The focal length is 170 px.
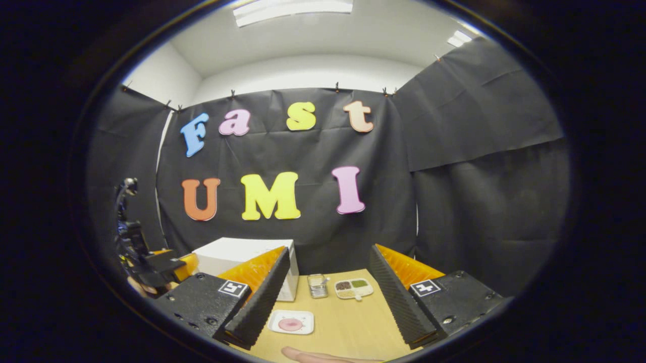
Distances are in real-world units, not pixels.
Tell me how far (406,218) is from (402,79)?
181.2cm

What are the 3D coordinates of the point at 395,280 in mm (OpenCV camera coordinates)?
(46, 69, 80)

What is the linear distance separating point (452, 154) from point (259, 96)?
128.5cm

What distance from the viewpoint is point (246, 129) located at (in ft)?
3.001

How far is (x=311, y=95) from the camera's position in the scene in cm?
100.0

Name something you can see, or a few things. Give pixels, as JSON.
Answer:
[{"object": "small white plate", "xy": [291, 322]}, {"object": "small clear container", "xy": [317, 285]}]

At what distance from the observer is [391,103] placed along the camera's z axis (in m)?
1.066

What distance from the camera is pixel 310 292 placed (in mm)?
527

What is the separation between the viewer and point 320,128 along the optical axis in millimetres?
978

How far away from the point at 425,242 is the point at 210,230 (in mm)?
1351

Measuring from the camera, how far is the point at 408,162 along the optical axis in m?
0.994

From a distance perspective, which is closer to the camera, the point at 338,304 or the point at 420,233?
the point at 338,304

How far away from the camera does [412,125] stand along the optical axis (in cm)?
90.4

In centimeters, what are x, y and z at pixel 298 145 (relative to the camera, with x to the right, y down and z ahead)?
(-15.8, -26.7, 94.5)

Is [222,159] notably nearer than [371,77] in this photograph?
Yes

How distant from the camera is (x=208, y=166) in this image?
846mm

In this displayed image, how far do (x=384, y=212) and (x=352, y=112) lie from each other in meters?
0.776

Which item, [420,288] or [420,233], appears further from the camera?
[420,233]
